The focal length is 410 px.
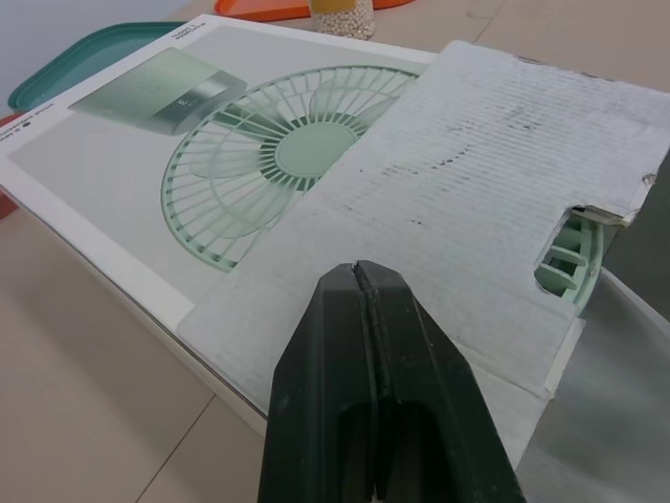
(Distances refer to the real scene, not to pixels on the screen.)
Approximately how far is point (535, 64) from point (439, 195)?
2.77 inches

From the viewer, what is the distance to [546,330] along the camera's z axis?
3.41 inches

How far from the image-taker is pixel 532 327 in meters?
0.087

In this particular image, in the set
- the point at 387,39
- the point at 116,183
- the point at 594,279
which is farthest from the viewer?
the point at 387,39

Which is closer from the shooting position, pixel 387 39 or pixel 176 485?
pixel 176 485

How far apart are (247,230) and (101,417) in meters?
0.119

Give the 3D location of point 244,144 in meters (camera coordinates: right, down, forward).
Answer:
(-0.033, -0.039, 0.149)

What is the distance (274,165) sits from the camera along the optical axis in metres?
0.141

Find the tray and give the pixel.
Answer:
(74, 74)

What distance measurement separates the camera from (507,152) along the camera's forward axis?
0.390 feet

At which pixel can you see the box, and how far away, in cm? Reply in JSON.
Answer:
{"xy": [126, 146], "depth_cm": 15.7}

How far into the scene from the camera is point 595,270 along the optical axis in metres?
0.098

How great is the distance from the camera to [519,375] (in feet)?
0.267

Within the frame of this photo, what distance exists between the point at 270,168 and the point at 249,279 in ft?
0.163

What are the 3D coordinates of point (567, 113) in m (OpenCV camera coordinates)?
(0.071, -0.043, 0.125)

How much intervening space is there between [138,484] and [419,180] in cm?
15.3

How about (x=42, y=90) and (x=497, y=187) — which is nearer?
(x=497, y=187)

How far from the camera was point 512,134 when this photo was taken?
0.123m

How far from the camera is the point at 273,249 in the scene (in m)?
0.111
